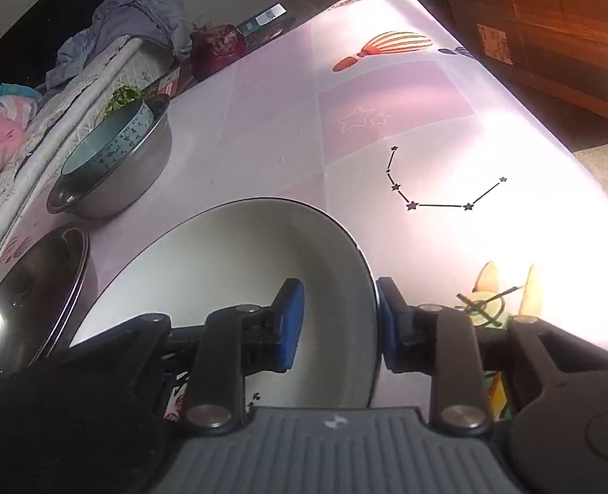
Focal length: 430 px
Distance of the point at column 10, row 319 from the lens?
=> Seen from the camera, the point at column 10, row 319 lies at a depth of 34.4 cm.
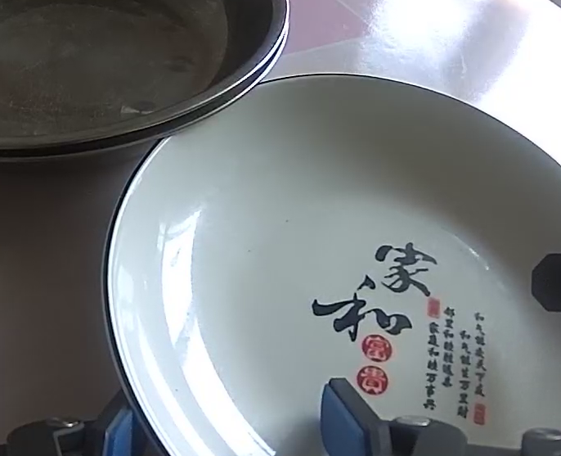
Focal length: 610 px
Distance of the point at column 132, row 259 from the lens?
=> Seen from the camera, the point at column 132, row 259 lies at a depth of 16.1 cm.
